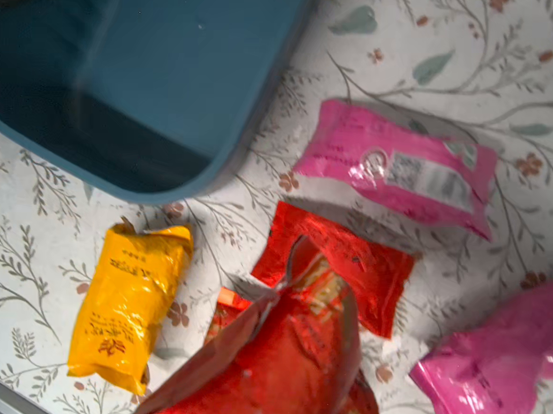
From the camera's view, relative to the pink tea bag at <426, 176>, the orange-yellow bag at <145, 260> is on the left.
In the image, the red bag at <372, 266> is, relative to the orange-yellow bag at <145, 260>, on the right.
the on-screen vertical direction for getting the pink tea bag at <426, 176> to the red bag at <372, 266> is down
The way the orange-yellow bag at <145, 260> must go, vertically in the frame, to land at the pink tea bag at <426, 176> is up.
